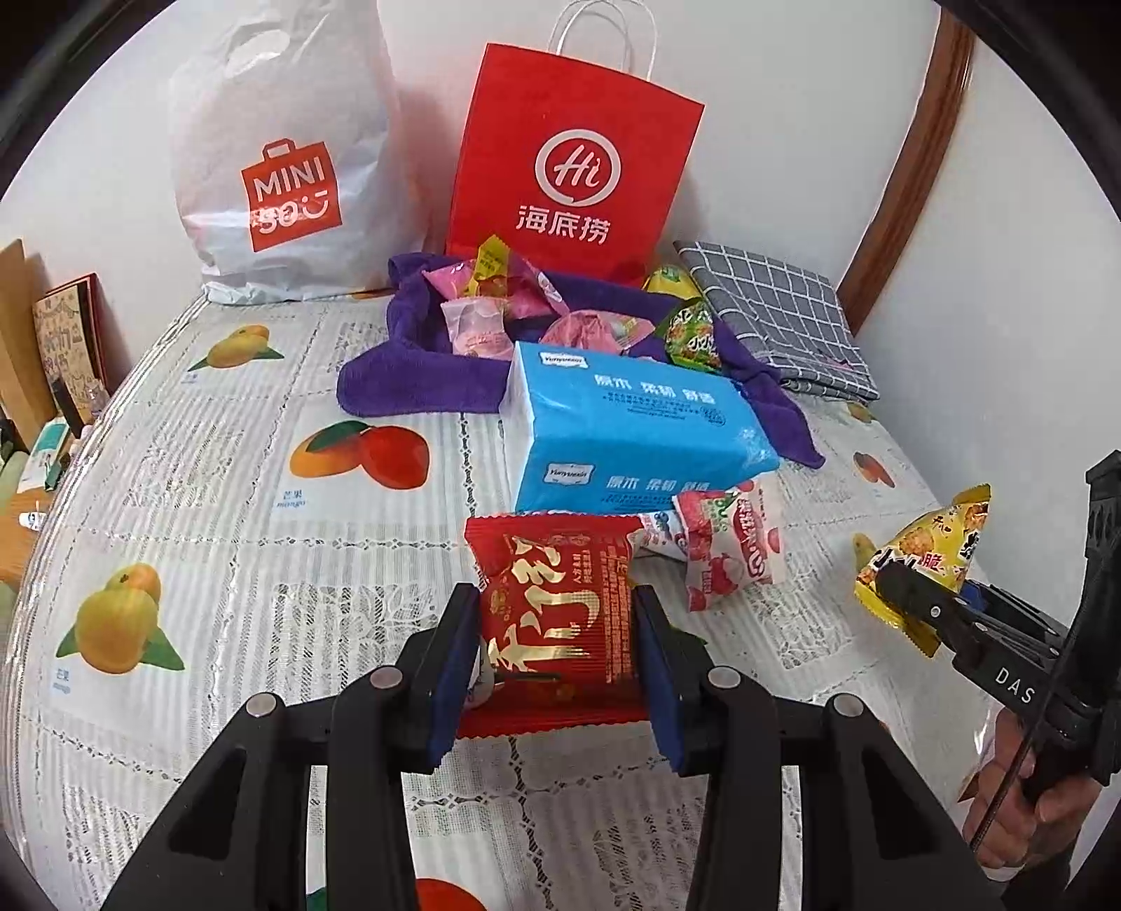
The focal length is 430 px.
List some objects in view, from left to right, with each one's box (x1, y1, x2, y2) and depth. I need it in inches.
red paper bag: [242, 139, 343, 252]; 10.3 in
purple towel: [337, 253, 825, 468]; 9.8 in
pink candy packet: [422, 237, 569, 320]; 13.3 in
pink candy packet: [441, 297, 514, 361]; 12.1 in
red paper bag: [446, 44, 703, 285]; 13.0 in
blue tissue pack: [500, 342, 780, 514]; 7.9 in
pink candy packet: [541, 310, 655, 355]; 10.9 in
green snack packet: [656, 298, 722, 373]; 15.1 in
gray checkered cloth: [674, 242, 879, 402]; 20.4 in
pink candy packet: [674, 472, 787, 611]; 8.3 in

